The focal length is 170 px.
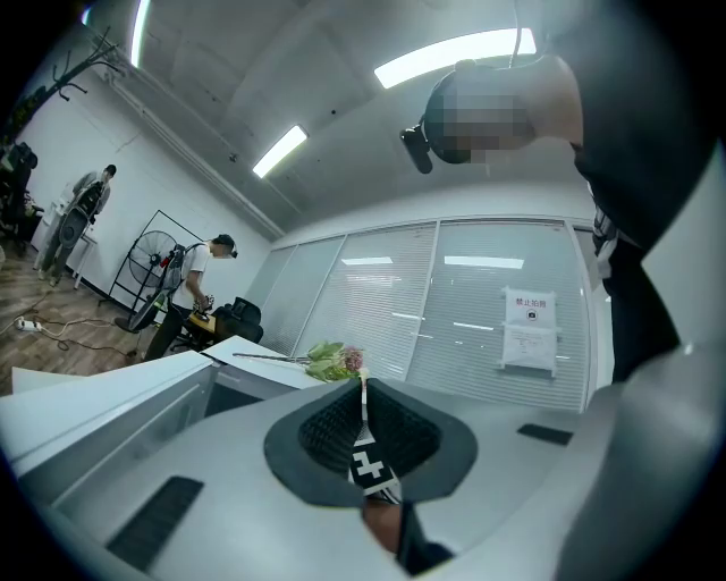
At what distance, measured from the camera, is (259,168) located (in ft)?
6.849

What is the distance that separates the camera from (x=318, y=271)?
2.169m

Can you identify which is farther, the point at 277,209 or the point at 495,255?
the point at 277,209

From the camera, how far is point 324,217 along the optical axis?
282.4 centimetres

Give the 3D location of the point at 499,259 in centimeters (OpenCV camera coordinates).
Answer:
(103.9, -24.3, 109.1)

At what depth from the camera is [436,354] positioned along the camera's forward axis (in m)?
1.055

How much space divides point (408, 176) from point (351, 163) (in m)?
1.045

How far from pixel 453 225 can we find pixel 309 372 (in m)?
1.648

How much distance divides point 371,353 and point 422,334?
42.3cm

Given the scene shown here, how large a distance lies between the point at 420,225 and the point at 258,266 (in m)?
3.451

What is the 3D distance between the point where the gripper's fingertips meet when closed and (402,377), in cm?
115.2

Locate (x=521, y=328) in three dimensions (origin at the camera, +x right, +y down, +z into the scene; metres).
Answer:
(0.991, 0.235, 0.836)

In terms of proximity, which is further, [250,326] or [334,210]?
[334,210]

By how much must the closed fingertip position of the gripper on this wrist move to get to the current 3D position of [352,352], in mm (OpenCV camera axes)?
(-37, 108, 325)

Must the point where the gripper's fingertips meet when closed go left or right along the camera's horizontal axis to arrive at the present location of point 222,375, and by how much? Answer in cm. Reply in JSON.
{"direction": "left", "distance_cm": 20.0}

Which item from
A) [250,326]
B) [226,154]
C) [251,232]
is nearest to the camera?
[250,326]

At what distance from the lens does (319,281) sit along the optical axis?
2052mm

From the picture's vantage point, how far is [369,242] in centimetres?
190.0

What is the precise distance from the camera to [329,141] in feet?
7.265

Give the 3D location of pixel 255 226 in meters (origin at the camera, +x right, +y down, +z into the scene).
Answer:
(-2.402, -1.452, 3.335)

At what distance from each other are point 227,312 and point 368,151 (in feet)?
9.440

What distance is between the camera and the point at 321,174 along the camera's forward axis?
2825 mm

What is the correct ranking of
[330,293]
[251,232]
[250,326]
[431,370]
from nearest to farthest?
[431,370], [250,326], [330,293], [251,232]

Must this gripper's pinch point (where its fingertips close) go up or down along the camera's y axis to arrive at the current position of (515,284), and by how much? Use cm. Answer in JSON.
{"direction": "up", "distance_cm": 10.1}

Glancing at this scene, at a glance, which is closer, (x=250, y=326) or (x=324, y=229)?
(x=250, y=326)

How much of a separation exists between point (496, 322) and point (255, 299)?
11.315ft

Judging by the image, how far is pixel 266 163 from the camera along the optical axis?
1.993 metres
